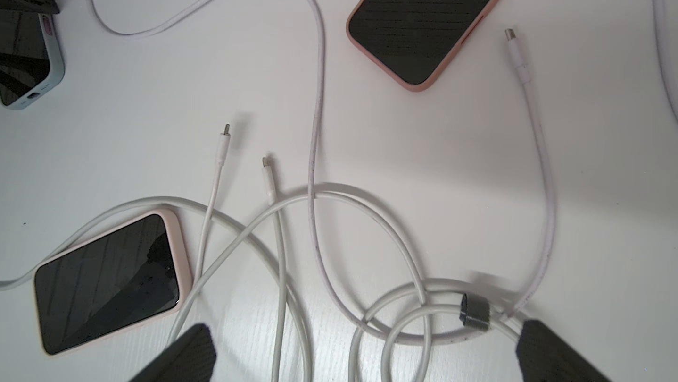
Query: What's the horizontal offset of the port @ column 33, row 95 from the tool tip in this view?
A. 33 cm to the right
B. 33 cm to the left
Result: B
Query: How far ahead, along the approach direction, is the port @ column 33, row 95 from the gripper fingers?
A. 24 cm
B. 13 cm
C. 8 cm
D. 4 cm
Result: A
